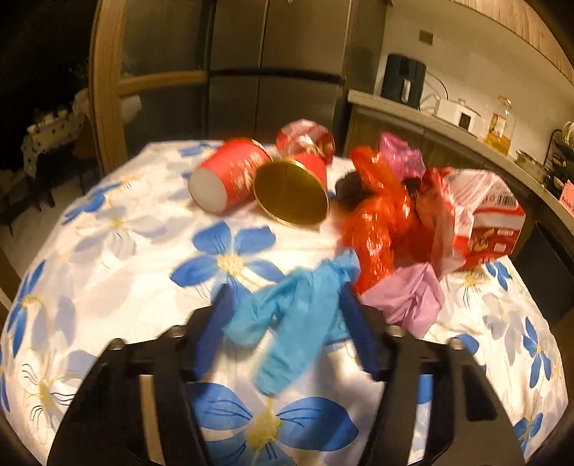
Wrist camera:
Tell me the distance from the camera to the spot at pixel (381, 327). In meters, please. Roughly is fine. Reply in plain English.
I'd estimate 0.08 metres.
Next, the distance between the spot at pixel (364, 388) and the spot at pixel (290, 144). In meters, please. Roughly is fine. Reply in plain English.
0.30 metres or so.
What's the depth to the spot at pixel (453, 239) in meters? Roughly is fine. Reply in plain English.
0.14 metres.
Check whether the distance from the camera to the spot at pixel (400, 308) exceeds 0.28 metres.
No.
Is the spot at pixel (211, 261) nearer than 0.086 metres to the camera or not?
No.
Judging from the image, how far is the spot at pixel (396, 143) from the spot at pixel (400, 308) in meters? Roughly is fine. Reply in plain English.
That's roughly 0.31 metres.
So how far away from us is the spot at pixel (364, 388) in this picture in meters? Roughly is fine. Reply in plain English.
Close to 0.10 metres.
